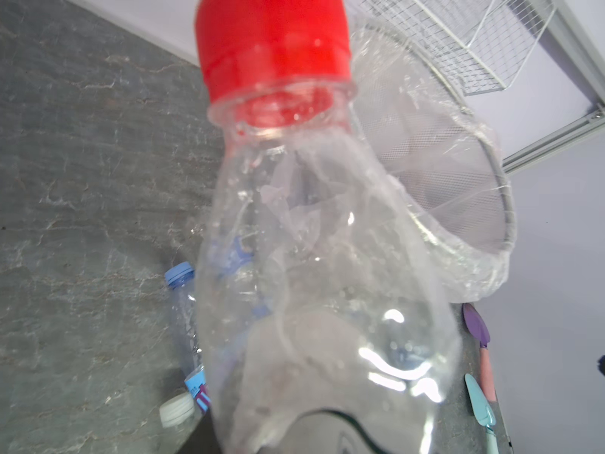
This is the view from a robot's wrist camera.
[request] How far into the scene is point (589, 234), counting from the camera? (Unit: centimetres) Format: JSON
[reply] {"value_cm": 59.0}
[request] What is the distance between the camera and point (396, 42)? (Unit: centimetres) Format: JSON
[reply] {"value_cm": 29.7}
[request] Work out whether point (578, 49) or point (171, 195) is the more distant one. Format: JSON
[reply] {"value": "point (578, 49)"}
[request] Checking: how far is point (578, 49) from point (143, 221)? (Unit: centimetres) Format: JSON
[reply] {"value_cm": 79.3}
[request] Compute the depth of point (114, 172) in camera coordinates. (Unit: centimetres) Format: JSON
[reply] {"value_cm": 34.7}
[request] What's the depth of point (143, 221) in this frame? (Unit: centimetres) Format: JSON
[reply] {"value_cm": 34.5}
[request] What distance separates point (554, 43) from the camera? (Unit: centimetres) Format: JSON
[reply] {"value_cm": 47.3}
